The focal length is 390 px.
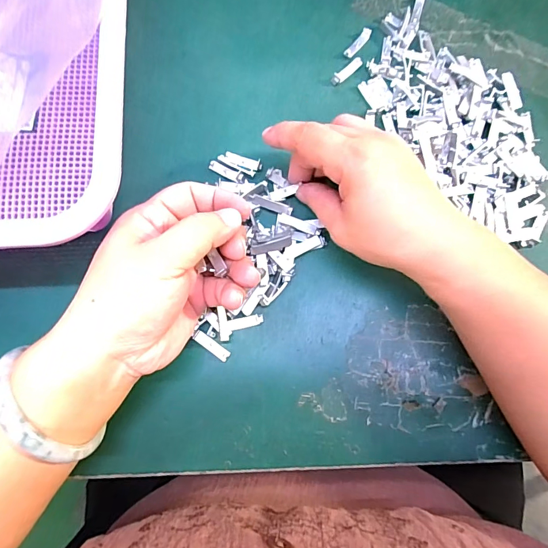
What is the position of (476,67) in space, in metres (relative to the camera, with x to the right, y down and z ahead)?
(0.157, -0.160, 0.303)

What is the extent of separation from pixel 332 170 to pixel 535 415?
177 mm

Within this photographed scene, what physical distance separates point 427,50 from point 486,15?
69 millimetres

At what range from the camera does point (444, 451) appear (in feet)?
0.83

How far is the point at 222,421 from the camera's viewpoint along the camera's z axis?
251mm

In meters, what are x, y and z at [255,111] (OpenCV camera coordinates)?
(-0.014, -0.125, 0.302)

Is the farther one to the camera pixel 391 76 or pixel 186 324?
pixel 391 76

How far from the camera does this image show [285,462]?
0.25 meters

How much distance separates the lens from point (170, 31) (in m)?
0.31

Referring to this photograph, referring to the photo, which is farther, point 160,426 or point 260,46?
point 260,46

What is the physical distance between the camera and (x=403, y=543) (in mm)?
183

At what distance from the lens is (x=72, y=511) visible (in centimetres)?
37.1

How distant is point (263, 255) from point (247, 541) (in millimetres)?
160

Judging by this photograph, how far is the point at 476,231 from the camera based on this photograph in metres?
0.22

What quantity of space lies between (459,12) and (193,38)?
219 millimetres

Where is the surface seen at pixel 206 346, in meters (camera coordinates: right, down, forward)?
(-0.044, 0.048, 0.258)

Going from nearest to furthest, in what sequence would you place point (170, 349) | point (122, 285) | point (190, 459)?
point (122, 285) → point (170, 349) → point (190, 459)

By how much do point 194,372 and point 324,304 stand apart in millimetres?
99

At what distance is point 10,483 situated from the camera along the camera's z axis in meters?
0.19

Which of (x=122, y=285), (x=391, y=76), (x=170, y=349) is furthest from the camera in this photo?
(x=391, y=76)

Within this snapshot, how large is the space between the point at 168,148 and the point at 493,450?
0.31m

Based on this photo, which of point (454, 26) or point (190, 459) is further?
point (454, 26)

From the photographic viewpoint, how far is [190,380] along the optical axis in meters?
0.26
